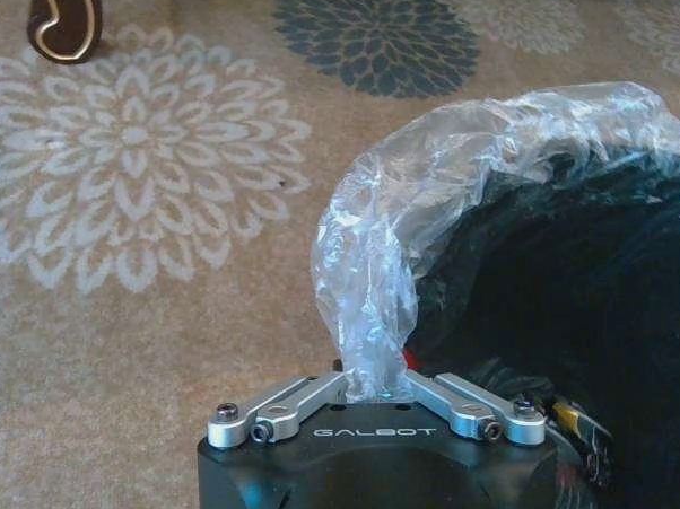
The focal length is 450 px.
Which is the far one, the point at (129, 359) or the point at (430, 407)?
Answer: It's the point at (129, 359).
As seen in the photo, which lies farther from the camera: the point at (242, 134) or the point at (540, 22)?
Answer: I'd go with the point at (540, 22).
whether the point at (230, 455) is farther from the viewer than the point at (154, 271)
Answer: no
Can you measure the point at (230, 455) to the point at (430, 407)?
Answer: Just about 6.2 centimeters.
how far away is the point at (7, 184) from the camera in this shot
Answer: Approximately 49.8 centimeters.
